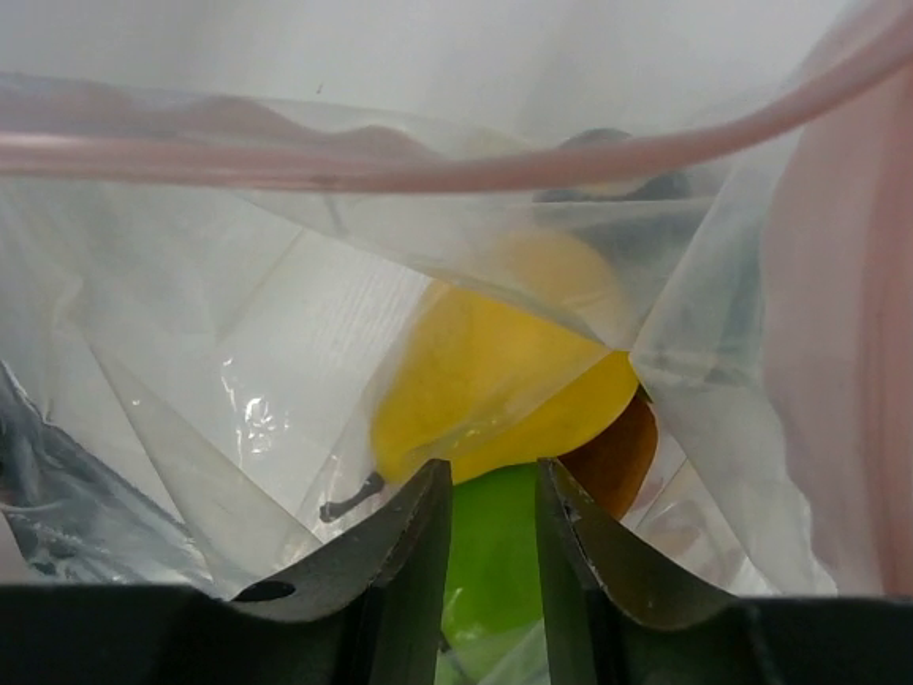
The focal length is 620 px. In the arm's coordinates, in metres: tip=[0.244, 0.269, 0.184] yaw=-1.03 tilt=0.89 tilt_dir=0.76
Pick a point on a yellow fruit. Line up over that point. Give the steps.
Yellow fruit: at (491, 372)
Going straight down, the gripper lands at: (542, 443)
Offset right in the picture ≈ -0.016 m
Offset up in the picture ≈ 0.024 m
Picture right, in the arm's axes = (cos(yaw), sin(yaw)) = (cos(-1.03), sin(-1.03)) = (0.515, -0.857)
Picture up, in the arm's axes = (-sin(yaw), cos(yaw)) = (0.857, 0.515)
Move = offset right × picture right + offset up × picture up = -0.016 × (0.515, -0.857) + 0.024 × (0.857, 0.515) = (0.012, 0.026) m
Target = tip + move = (0.244, 0.269) + (0.012, 0.026) = (0.256, 0.295) m
Distance to move = √(0.012² + 0.026²) = 0.029 m
Lined up before the move (within 0.02 m)? 0.029 ≥ 0.02, so no
